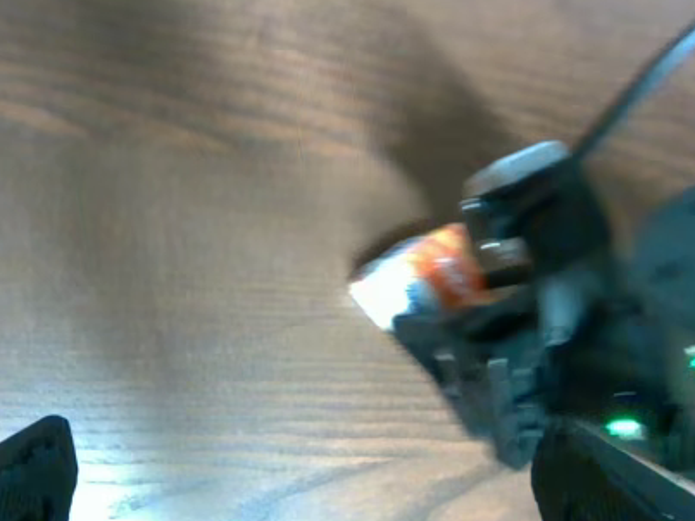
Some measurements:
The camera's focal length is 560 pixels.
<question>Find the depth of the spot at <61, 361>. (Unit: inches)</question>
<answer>Around 10.6 inches</answer>
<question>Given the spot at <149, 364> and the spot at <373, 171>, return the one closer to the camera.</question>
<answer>The spot at <149, 364></answer>
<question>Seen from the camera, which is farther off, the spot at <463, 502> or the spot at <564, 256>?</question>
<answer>The spot at <463, 502></answer>
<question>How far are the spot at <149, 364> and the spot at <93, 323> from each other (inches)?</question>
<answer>Around 1.4 inches</answer>
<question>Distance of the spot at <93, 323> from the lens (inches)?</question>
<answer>Around 11.0 inches</answer>
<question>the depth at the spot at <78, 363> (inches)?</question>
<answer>Around 10.8 inches</answer>
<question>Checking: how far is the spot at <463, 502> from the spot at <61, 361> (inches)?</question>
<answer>Around 9.7 inches</answer>
